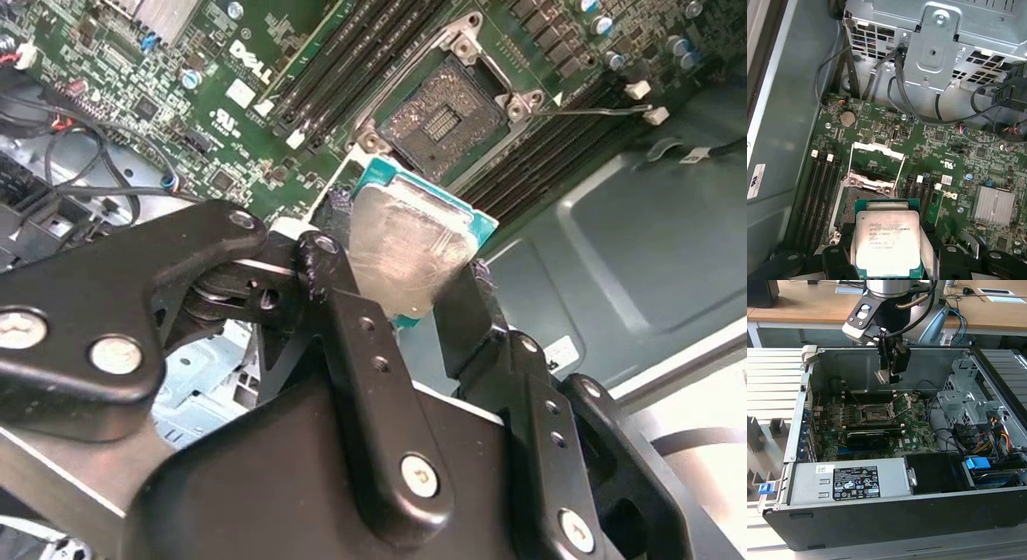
Which one's further back, the spot at 812,176 or the spot at 819,267?

The spot at 812,176

How far is the cpu cover at 890,153 from me, looking through this camera?

About 305 mm

The spot at 835,44 is how far from the camera?

About 307 mm

Compute the depth of the spot at 754,111 in camera coordinates.

About 155 mm

How far is the cpu cover at 890,153 from the spot at 812,176?

About 106 mm

